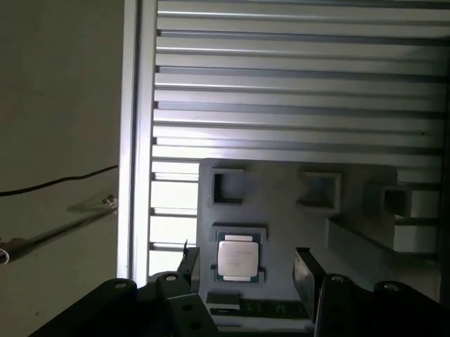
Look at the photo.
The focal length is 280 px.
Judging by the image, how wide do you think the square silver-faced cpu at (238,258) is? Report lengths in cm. 4.3 centimetres
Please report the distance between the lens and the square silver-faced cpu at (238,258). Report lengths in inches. 11.5 inches
